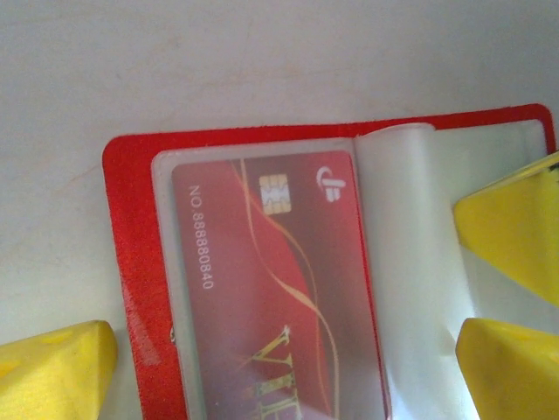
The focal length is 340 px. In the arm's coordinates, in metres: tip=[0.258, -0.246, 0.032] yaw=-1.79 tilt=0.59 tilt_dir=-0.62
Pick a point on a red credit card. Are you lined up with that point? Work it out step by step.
Red credit card: pixel (280, 297)
Going straight down, the gripper lands at: (283, 335)
Gap right in the image ≈ -0.001 m
Gap up in the image ≈ 0.011 m
Image right, in the arm's axes = (cos(yaw), sin(yaw)) = (cos(-1.79), sin(-1.79)) = (-0.217, -0.976)
Image up, in the arm's axes = (-sin(yaw), cos(yaw)) = (0.976, -0.217)
Move = gap right * image right + gap up * image up = -0.001 * (-0.217, -0.976) + 0.011 * (0.976, -0.217) = (0.011, -0.001) m
Goal = tip + move = (0.258, -0.246) + (0.011, -0.001) = (0.269, -0.247) m
Length of the move = sqrt(0.011^2 + (-0.001)^2) = 0.011 m
Lined up (within 0.02 m)? 0.011 < 0.02, so yes
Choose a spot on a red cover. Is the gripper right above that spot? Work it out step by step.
Red cover: pixel (128, 155)
Going straight down, the gripper lands at: (283, 335)
Gap right in the image ≈ -0.043 m
Gap up in the image ≈ 0.051 m
Image right, in the arm's axes = (cos(yaw), sin(yaw)) = (cos(-1.79), sin(-1.79)) = (-0.217, -0.976)
Image up, in the arm's axes = (-sin(yaw), cos(yaw)) = (0.976, -0.217)
Move = gap right * image right + gap up * image up = -0.043 * (-0.217, -0.976) + 0.051 * (0.976, -0.217) = (0.059, 0.031) m
Goal = tip + move = (0.258, -0.246) + (0.059, 0.031) = (0.317, -0.215) m
Length of the move = sqrt(0.059^2 + 0.031^2) = 0.067 m
Lined up (within 0.02 m)? 0.067 >= 0.02, so no
